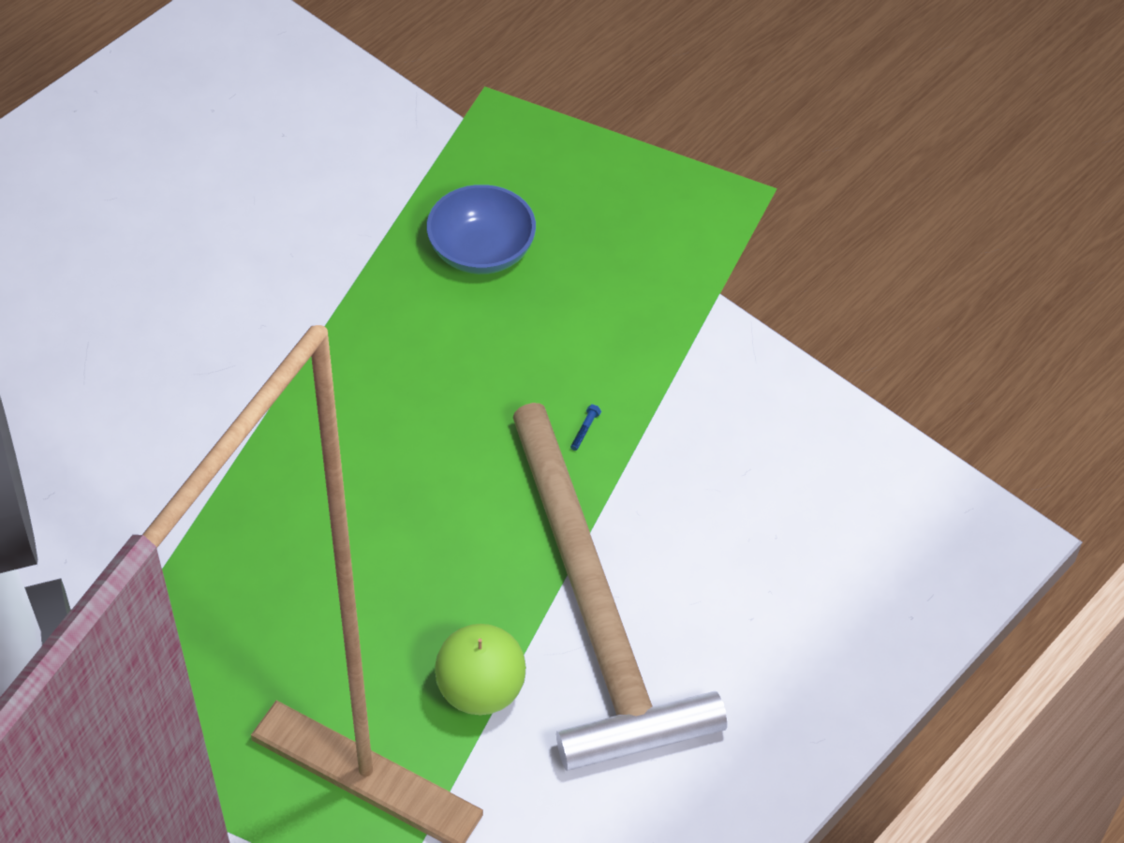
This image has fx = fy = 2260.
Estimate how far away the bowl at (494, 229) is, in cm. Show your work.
Physical size ≈ 8.3 cm
Edge pixels: (427, 229), (535, 229)
Apparent size = 535 - 427 = 108 px
Distance from the camera = focal length · physical size / apparent size = 2260 · 8.3 / 108 = 173.7 cm
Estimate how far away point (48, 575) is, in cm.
157.0
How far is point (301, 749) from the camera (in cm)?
148.1
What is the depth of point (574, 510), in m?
1.581
